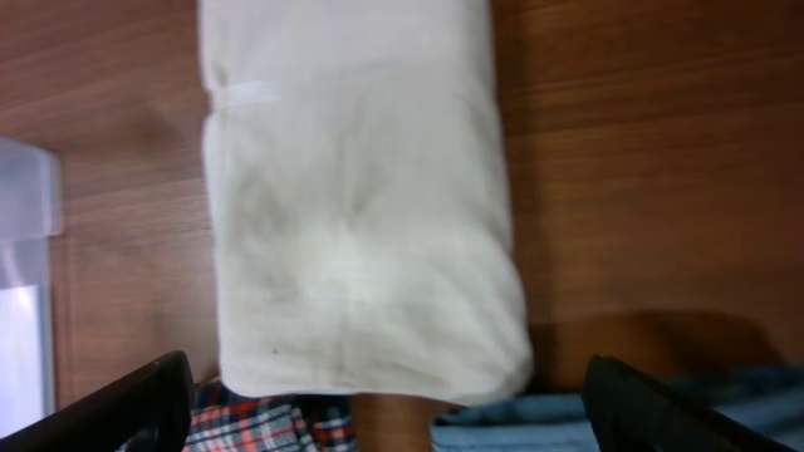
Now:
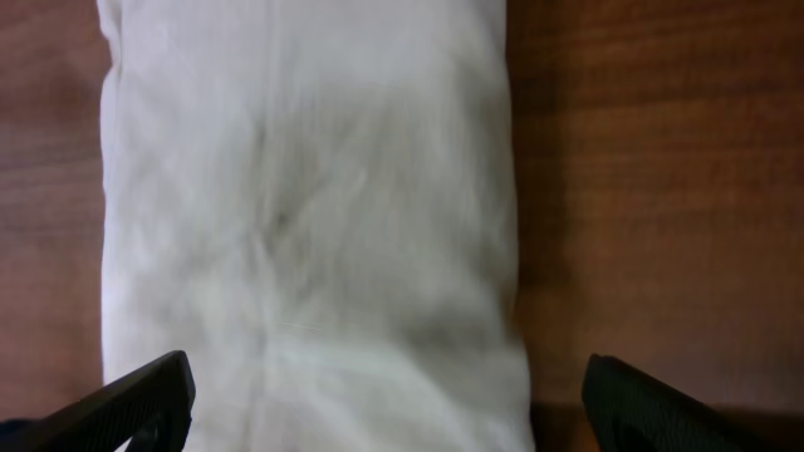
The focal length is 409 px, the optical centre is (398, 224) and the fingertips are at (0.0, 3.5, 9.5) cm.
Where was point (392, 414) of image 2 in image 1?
[440, 329]
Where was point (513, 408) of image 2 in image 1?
[516, 318]
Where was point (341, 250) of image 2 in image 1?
[400, 223]
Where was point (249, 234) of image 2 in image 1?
[334, 217]
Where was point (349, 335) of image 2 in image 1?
[407, 279]
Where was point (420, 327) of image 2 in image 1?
[454, 268]
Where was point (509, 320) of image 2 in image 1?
[511, 262]
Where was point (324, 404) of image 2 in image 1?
[393, 329]
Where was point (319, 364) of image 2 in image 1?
[387, 302]
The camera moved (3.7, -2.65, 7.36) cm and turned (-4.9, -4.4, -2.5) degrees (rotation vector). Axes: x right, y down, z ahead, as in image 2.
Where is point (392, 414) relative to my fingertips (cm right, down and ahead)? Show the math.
In image 1: (440, 329)
Lens distortion: small
Corrected for the turn = (440, 329) rotated by (4.9, 4.4, 2.5) degrees = (467, 296)
Shift in y = 296 − 414 = -118 px
Pixels from centre = 296 − 224 = 72 px
Depth = (focal length × move down − pixels from centre × move ahead) ÷ shift = (409 × (-2.65) − 72 × 7.36) ÷ (-118) = (-1083.85 − 529.92) ÷ (-118) = -1613.77 ÷ (-118) = 13.7 cm
Right of the camera = (x − centre x) × depth ÷ focal length = (392 − 398) × 13.7 ÷ 409 = -0.2 cm
Down from the camera = (y − centre y) × depth ÷ focal length = (414 − 224) × 13.7 ÷ 409 = 6.4 cm
From the fingertips = (right, down, depth) − fingertips = (-0.2, 6.4, 13.7) − (0.0, 3.5, 9.5) = (-0.2, 2.9, 4.2) cm
Is that point where the fingertips would close? no
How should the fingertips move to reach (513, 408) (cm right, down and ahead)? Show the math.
In image 1: (516, 318)
Lens distortion: small
Corrected for the turn = (516, 318) rotated by (4.9, 4.4, 2.5) degrees = (545, 289)
Shift in y = 289 − 408 = -119 px
Pixels from centre = 289 − 224 = 65 px
Depth = (focal length × move down − pixels from centre × move ahead) ÷ shift = (409 × (-2.65) − 65 × 7.36) ÷ (-119) = (-1083.85 − 478.4) ÷ (-119) = -1562.25 ÷ (-119) = 13.1 cm
Right of the camera = (x − centre x) × depth ÷ focal length = (513 − 398) × 13.1 ÷ 409 = 3.7 cm
Down from the camera = (y − centre y) × depth ÷ focal length = (408 − 224) × 13.1 ÷ 409 = 5.9 cm
From the fingertips = (right, down, depth) − fingertips = (3.7, 5.9, 13.1) − (0.0, 3.5, 9.5) = (3.7, 2.4, 3.6) cm
Is that point where the fingertips would close? no
